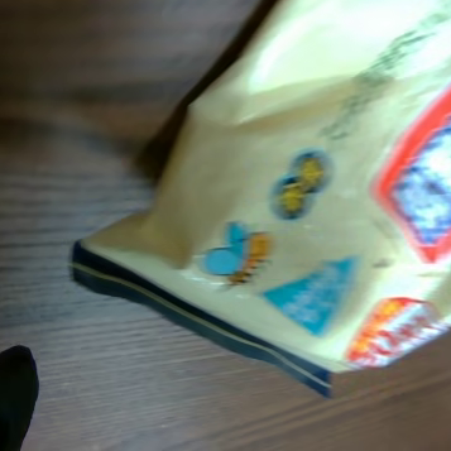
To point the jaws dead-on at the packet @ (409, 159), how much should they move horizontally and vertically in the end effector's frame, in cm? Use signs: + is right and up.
+4.8, +3.7

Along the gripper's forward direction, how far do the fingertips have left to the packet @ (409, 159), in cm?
4.4

